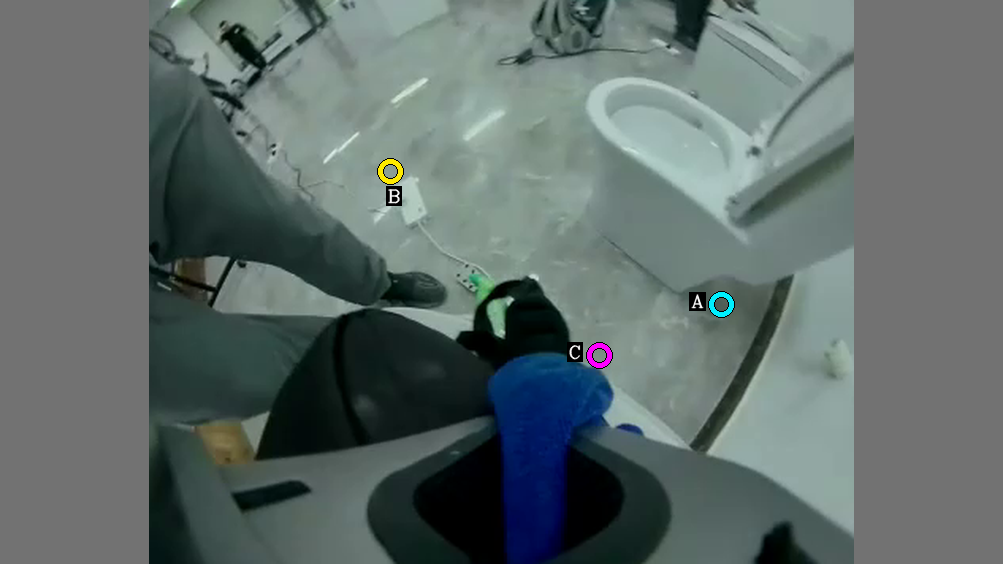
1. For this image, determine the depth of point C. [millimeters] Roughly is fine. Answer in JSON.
{"estimate_mm": 640}
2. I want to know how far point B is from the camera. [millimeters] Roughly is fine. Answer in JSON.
{"estimate_mm": 934}
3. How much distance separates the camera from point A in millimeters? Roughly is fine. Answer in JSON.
{"estimate_mm": 630}
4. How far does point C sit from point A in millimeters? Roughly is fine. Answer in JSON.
{"estimate_mm": 495}
